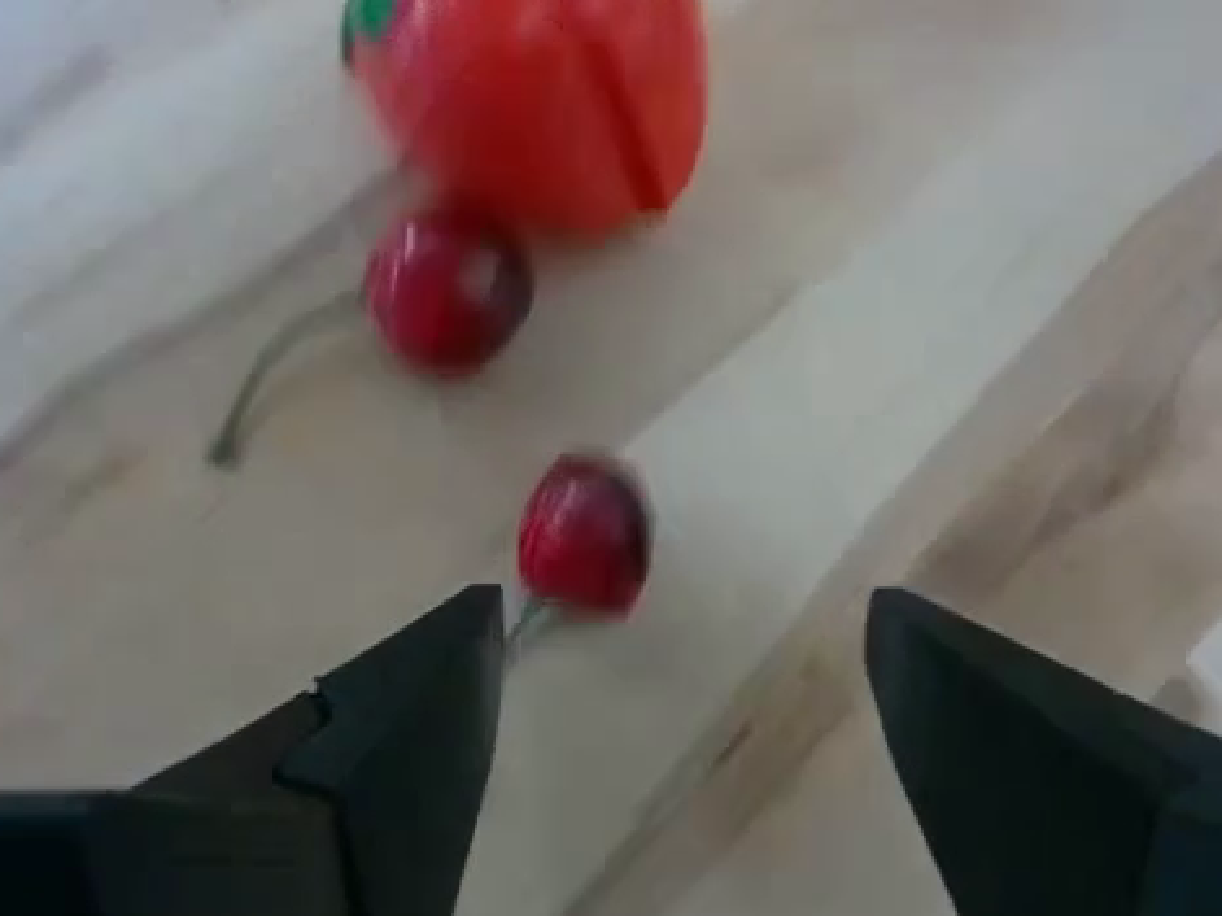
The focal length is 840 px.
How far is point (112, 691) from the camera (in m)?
0.11
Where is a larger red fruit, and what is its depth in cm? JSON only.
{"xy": [540, 94], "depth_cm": 9.6}
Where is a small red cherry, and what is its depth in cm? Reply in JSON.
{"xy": [585, 530], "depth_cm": 11.3}
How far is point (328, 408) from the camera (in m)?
0.12
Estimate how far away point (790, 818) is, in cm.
12.6
